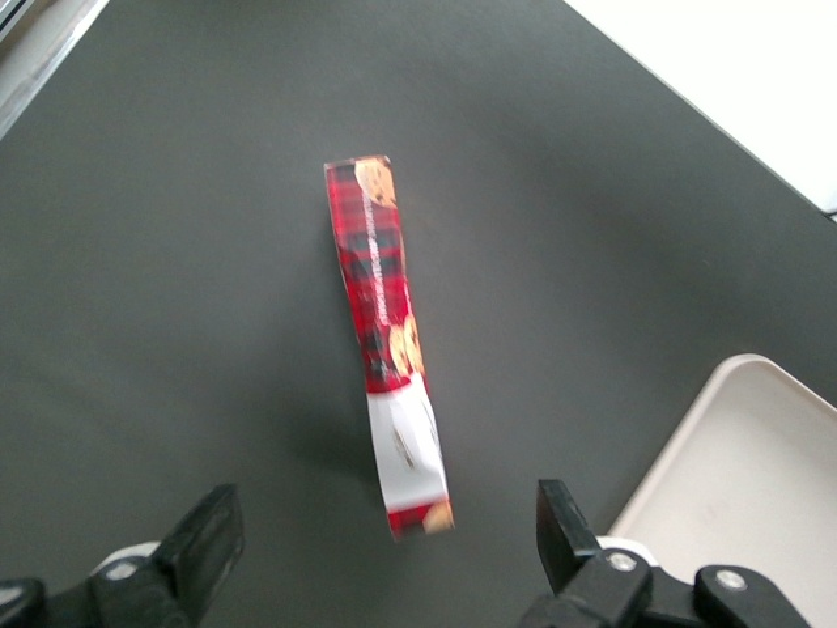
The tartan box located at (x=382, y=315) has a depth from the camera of 30.9 cm.
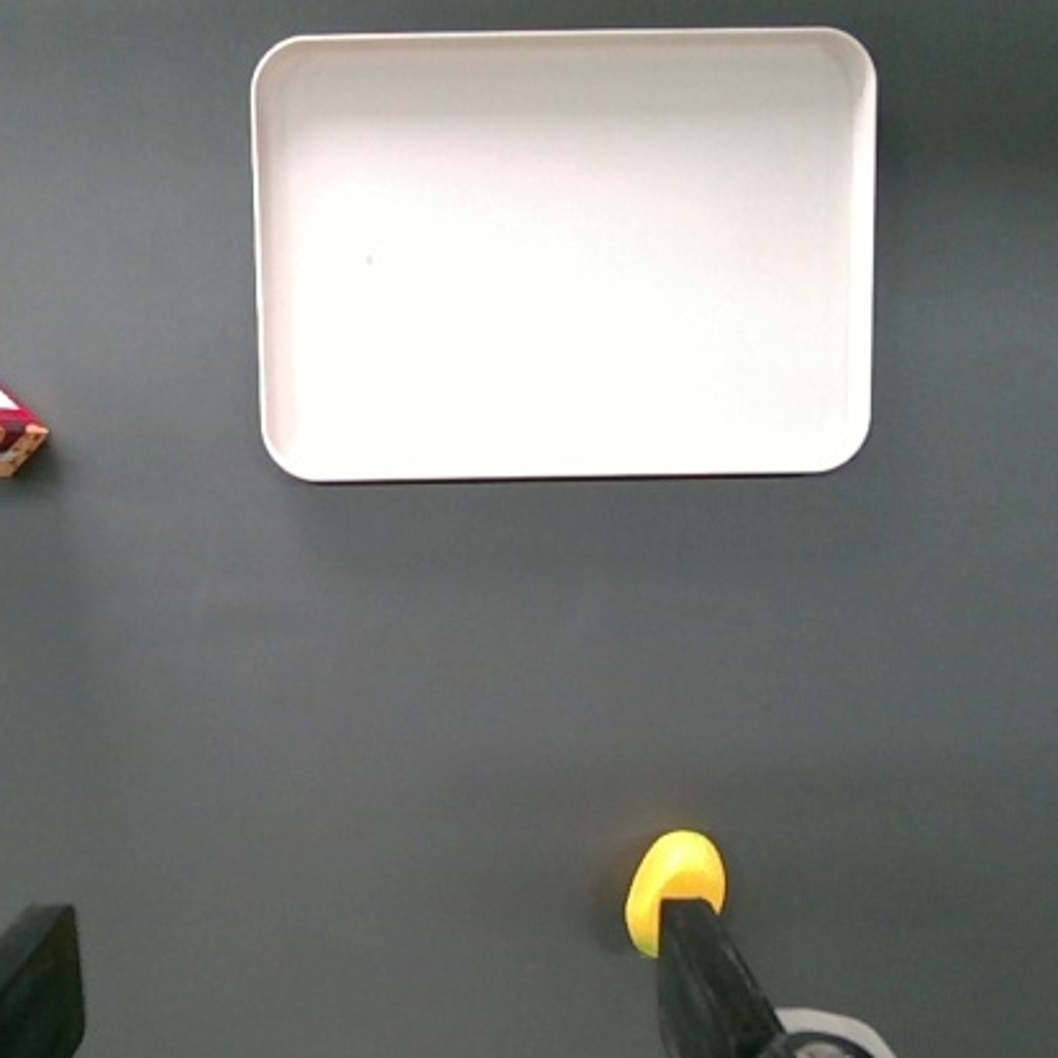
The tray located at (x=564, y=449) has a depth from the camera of 60.0 cm.
